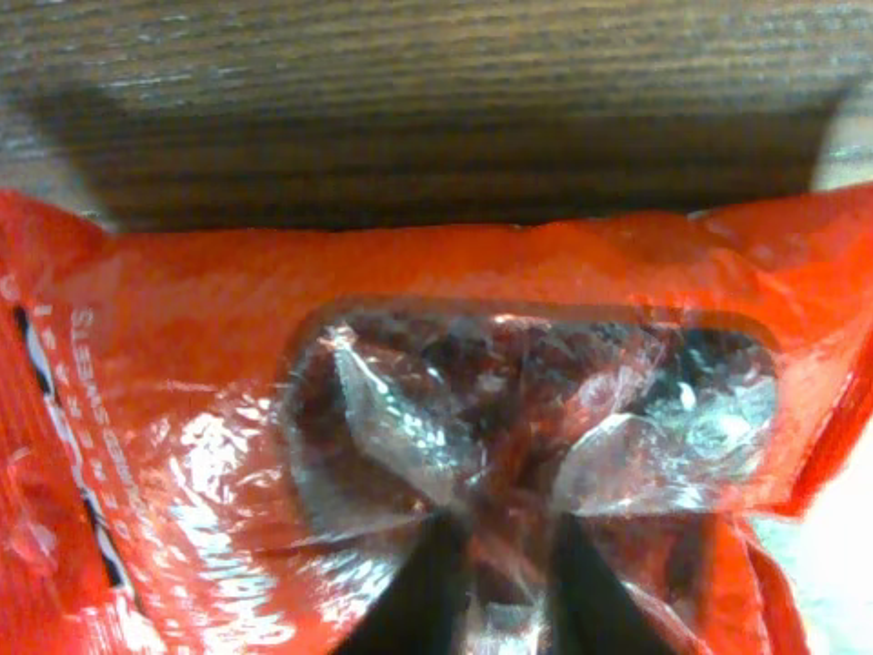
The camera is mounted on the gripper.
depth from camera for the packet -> 3.0 inches, roughly.
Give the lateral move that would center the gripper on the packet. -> Approximately 1.3 inches left.
